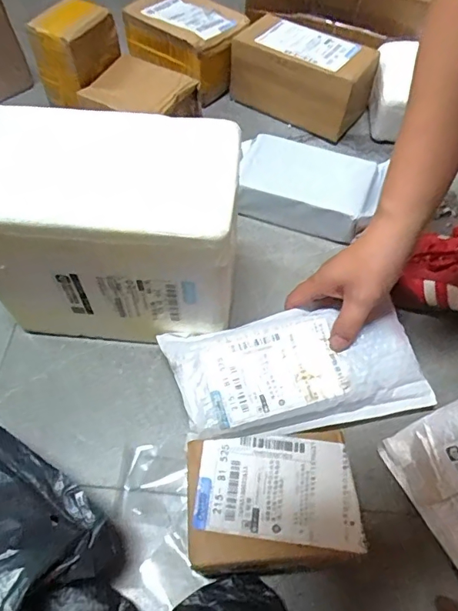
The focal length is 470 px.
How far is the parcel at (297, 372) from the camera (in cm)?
45.7
